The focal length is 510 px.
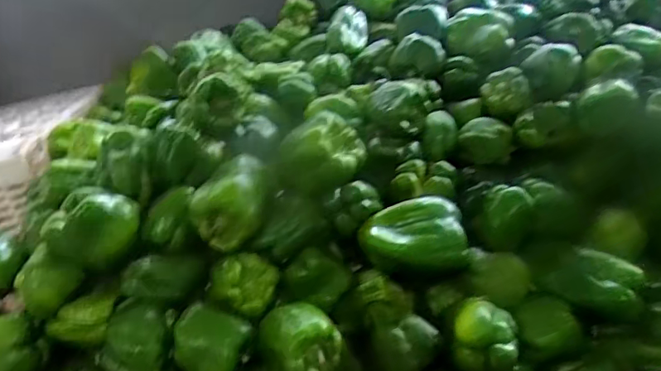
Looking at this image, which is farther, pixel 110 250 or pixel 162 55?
pixel 162 55

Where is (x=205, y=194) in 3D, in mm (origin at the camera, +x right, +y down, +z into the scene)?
(-138, 10, 562)

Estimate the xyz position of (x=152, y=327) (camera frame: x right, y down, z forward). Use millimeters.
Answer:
(-186, 149, 536)

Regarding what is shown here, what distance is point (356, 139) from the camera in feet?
2.14

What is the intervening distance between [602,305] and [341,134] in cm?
36.3

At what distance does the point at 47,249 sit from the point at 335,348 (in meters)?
0.33

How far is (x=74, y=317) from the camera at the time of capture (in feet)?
1.81

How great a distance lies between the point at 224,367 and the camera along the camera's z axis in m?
0.52

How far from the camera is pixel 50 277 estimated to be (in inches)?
21.62

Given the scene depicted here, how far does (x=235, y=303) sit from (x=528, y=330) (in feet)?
1.12

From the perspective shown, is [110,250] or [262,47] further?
[262,47]

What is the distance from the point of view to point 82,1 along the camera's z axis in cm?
126.9

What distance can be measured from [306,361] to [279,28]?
656 millimetres

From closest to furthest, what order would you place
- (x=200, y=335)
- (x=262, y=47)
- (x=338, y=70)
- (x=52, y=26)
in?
(x=200, y=335), (x=338, y=70), (x=262, y=47), (x=52, y=26)

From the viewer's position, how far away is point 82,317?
55.0 cm

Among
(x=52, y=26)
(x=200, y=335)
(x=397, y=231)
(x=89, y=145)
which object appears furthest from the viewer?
(x=52, y=26)

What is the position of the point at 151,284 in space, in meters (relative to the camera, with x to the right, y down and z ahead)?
(-0.200, 0.111, 0.574)

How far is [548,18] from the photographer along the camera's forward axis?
0.83m

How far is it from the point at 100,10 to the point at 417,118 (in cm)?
99.0

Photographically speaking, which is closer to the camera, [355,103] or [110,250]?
[110,250]

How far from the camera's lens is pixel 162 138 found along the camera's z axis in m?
0.61

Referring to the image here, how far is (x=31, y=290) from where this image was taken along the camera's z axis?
54.6 cm

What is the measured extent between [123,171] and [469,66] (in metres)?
0.54
